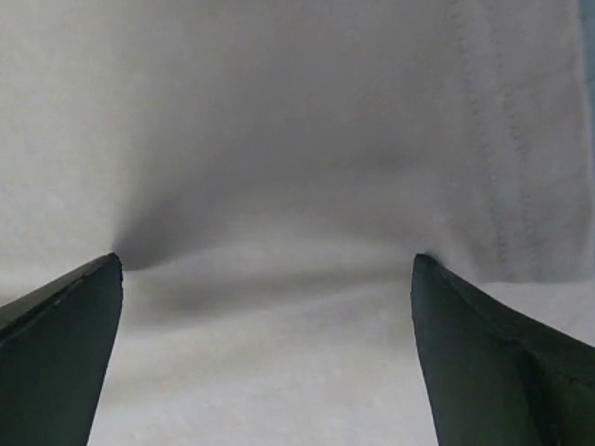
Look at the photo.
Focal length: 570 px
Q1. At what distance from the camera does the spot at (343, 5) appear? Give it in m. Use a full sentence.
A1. From the lens, the spot at (343, 5) is about 0.111 m away.

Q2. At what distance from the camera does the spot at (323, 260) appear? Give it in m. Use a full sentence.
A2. From the lens, the spot at (323, 260) is about 0.151 m away.

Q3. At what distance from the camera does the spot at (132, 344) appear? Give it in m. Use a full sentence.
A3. From the lens, the spot at (132, 344) is about 0.175 m away.

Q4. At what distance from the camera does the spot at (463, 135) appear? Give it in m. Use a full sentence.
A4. From the lens, the spot at (463, 135) is about 0.128 m away.

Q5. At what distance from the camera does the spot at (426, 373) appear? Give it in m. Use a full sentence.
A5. From the lens, the spot at (426, 373) is about 0.133 m away.

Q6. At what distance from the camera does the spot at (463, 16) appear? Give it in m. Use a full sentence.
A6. From the lens, the spot at (463, 16) is about 0.112 m away.

